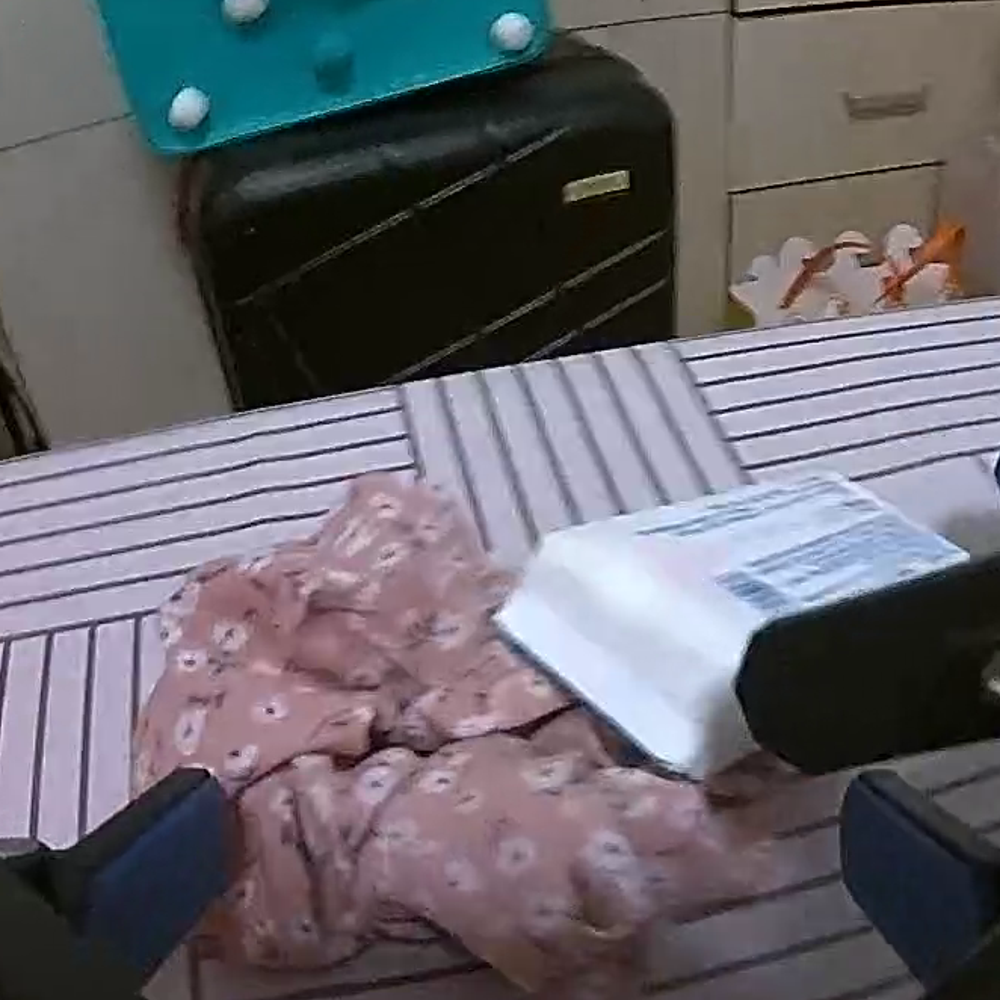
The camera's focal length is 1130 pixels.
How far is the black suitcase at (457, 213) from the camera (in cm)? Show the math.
Actual size ≈ 34.9 cm
Edge pixels: (191, 258), (674, 177)
Apparent size = sqrt((674 - 191)^2 + (258 - 177)^2) = 490 px
Distance from the camera = focal length * actual size / apparent size = 1130 * 34.9 / 490 = 80.5 cm
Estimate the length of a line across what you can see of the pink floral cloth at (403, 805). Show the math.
Actual size ≈ 6.4 cm
Edge pixels: (258, 962), (531, 668)
Apparent size = sqrt((531 - 258)^2 + (962 - 668)^2) = 401 px
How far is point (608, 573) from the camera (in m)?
0.171
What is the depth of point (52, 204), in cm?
88.3
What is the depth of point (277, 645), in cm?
17.2
